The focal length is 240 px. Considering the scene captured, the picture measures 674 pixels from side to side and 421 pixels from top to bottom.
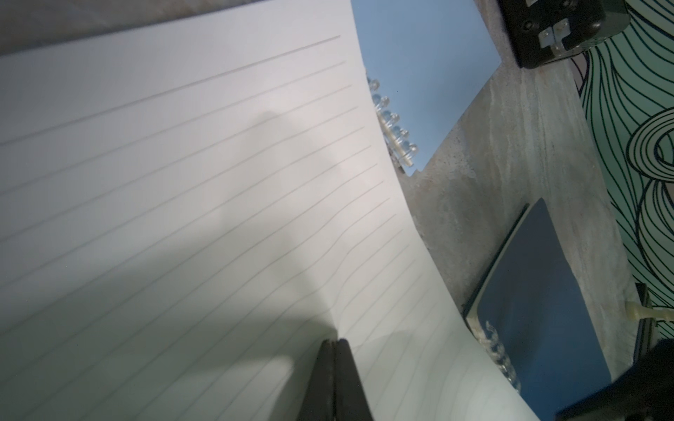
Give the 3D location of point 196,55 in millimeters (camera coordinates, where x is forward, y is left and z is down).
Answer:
(74, 43, -47)

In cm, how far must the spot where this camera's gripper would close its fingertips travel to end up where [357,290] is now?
2.3

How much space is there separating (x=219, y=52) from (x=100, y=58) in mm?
31

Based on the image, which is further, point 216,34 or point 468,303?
point 468,303

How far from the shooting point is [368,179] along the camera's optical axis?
0.110 meters

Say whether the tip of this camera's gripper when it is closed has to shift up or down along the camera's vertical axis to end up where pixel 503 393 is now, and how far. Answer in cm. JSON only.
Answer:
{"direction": "down", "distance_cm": 5.2}

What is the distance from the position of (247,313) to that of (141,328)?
0.086ft

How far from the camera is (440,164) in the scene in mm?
143

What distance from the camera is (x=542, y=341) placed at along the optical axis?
0.186 m

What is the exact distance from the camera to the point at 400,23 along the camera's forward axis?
129 millimetres

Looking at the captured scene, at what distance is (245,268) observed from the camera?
7.5 cm

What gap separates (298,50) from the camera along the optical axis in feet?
0.300

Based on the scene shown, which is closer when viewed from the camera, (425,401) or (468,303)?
(425,401)

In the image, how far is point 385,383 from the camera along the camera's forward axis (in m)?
0.104

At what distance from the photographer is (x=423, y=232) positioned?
131 millimetres

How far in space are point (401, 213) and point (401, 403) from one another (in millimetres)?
82

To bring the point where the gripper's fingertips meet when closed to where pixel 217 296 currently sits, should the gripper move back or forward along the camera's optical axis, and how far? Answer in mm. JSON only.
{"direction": "back", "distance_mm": 24}

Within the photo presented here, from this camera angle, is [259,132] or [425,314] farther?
[425,314]

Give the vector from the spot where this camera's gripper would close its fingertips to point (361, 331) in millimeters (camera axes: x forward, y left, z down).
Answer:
(8, -12, -2)

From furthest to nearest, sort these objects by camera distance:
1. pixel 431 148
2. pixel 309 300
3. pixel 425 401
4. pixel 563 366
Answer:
pixel 563 366
pixel 431 148
pixel 425 401
pixel 309 300

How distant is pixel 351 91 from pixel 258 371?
4.23 inches

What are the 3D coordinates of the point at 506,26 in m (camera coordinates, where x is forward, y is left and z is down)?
(0.212, -0.156, -0.157)

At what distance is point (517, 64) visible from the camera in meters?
0.216

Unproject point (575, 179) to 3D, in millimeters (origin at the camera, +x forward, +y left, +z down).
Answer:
(275, -283, -37)

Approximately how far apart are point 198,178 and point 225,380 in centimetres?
5.6

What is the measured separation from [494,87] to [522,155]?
6.2 centimetres

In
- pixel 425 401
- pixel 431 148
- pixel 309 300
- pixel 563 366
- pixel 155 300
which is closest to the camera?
pixel 155 300
